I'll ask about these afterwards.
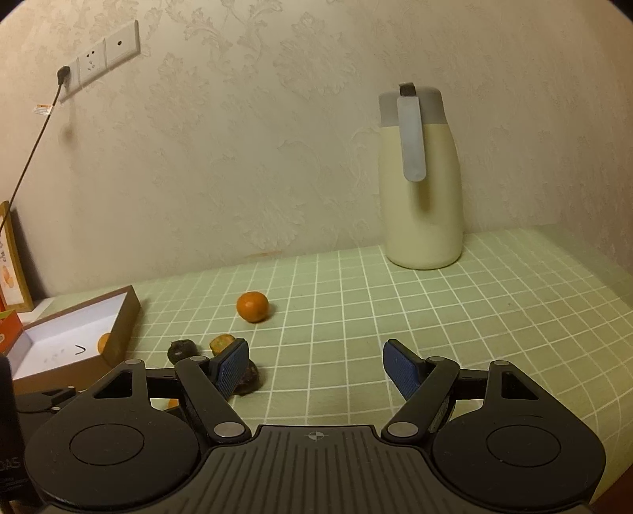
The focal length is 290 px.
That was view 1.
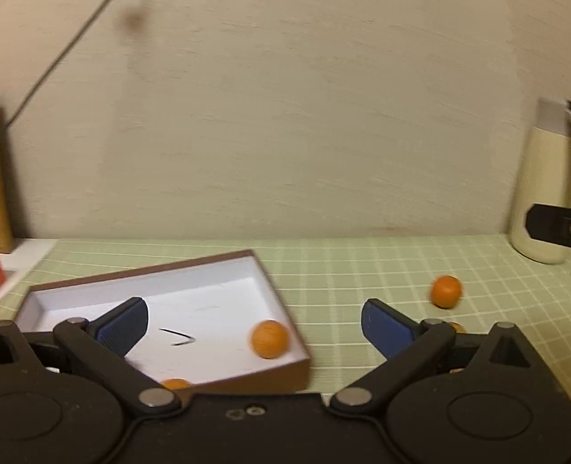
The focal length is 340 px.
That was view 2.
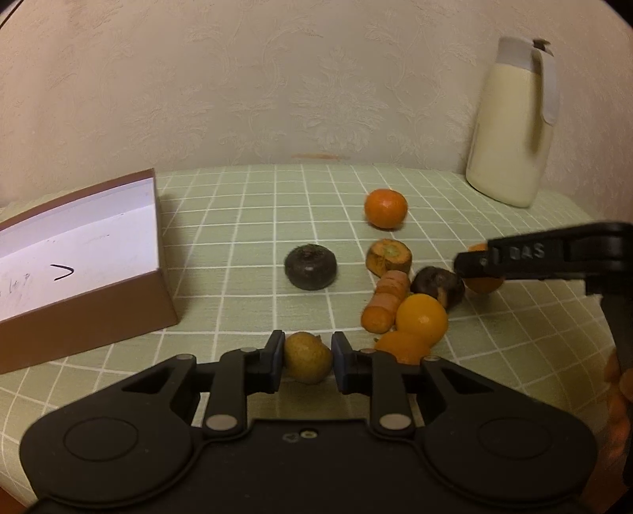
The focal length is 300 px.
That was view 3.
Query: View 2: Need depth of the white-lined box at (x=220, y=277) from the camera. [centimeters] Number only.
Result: 45.0
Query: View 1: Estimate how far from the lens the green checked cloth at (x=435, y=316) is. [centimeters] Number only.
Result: 33.4
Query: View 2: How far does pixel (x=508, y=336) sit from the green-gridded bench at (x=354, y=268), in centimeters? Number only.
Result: 40.4
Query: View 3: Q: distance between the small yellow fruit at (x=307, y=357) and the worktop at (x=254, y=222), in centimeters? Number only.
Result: 19.2
